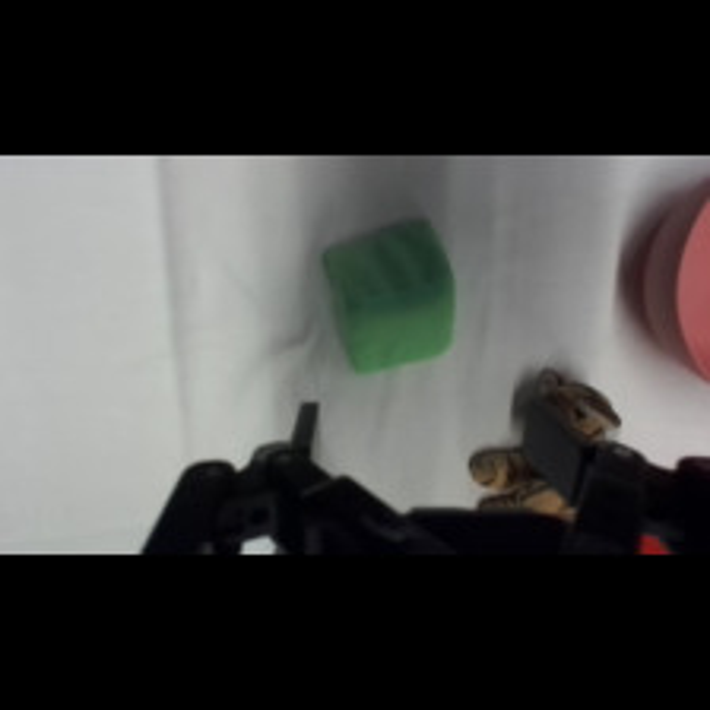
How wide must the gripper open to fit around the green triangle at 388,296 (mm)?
approx. 80 millimeters
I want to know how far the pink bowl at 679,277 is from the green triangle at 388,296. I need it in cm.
approx. 18.2 centimeters
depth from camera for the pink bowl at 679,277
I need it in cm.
approx. 24.0 centimeters
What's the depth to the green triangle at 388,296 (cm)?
approx. 25.1 centimeters
